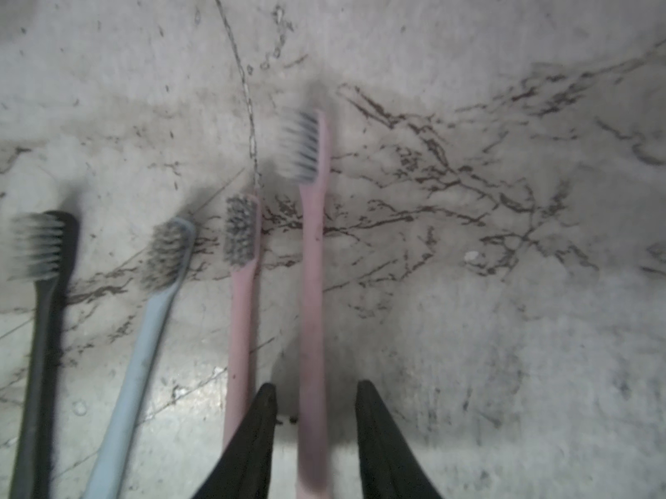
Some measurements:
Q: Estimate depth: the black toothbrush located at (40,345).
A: 3.6 in, roughly.
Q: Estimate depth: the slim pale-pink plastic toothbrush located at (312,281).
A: 3.6 in, roughly.
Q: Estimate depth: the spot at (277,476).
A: 4.0 in, roughly.
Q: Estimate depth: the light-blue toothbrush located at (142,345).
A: 3.7 in, roughly.
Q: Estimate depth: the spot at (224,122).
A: 3.5 in, roughly.
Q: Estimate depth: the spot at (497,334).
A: 3.9 in, roughly.
